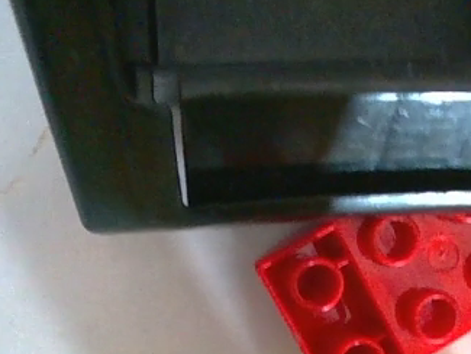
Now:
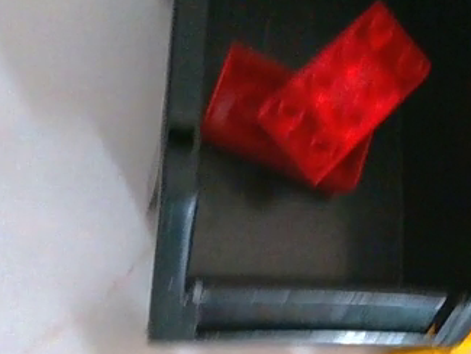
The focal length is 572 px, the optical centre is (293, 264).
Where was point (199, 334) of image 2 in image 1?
[192, 206]
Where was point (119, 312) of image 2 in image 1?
[59, 181]
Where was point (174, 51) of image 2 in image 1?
out of view
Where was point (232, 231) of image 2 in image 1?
[265, 2]
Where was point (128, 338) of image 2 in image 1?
[82, 230]
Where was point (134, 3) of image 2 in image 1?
out of view
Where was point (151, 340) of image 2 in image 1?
[86, 227]
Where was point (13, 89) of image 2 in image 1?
out of view
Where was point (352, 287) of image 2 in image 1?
out of view
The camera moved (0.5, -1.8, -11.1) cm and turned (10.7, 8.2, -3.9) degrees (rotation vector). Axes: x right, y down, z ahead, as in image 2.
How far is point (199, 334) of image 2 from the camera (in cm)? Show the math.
Same point in image 1: (192, 206)
Lens distortion: small
Without the rotation = (192, 206) rotated by (-10.7, -8.2, 3.9) degrees = (106, 303)
Parallax in x = 106 - 199 = -93 px
Pixels from centre = 106 - 293 = -187 px
Depth = (focal length · move right - pixels from centre · move ahead) / parallax = (572 · 0.5 - (-187) · (-11.1)) / (-93) = (286 - 2075.7) / (-93) = -1789.7 / (-93) = 19.2 cm
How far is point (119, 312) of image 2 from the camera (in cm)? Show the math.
Same point in image 1: (59, 181)
Lens distortion: small
Without the rotation = (59, 181) rotated by (-10.7, -8.2, 3.9) degrees = (-37, 267)
Parallax in x = -37 - 119 = -156 px
Pixels from centre = -37 - 293 = -330 px
Depth = (focal length · move right - pixels from centre · move ahead) / parallax = (572 · 0.5 - (-330) · (-11.1)) / (-156) = (286 - 3663) / (-156) = -3377 / (-156) = 21.6 cm
